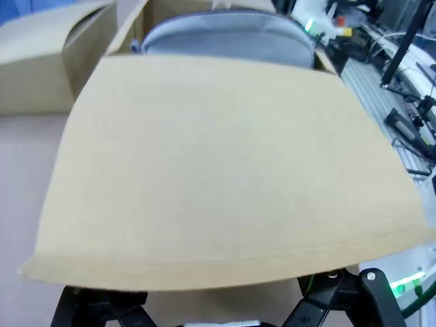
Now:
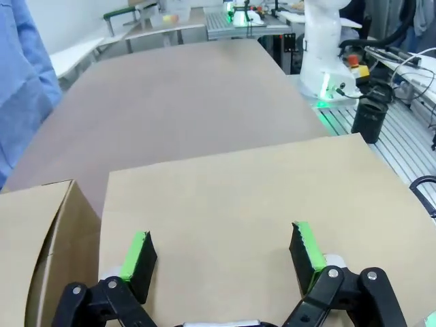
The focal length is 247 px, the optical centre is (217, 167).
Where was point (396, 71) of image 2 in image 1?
[377, 41]
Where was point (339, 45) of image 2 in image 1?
[328, 2]
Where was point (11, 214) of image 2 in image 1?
[69, 8]
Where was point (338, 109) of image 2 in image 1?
hidden
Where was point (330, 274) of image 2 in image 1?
on the gripper
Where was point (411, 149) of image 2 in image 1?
[368, 94]
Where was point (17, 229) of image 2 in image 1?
[74, 11]
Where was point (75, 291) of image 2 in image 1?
on the gripper
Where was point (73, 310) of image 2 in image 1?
on the gripper
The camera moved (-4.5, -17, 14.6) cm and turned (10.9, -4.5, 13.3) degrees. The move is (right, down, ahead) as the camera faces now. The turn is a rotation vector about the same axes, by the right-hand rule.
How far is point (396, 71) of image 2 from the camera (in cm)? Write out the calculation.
Match in image 1: (377, 41)
Lens distortion: too large to triangulate
Estimated depth: about 67.8 cm
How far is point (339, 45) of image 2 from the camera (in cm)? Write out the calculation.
Match in image 1: (328, 2)
Lens distortion: too large to triangulate
Estimated depth: about 60.6 cm
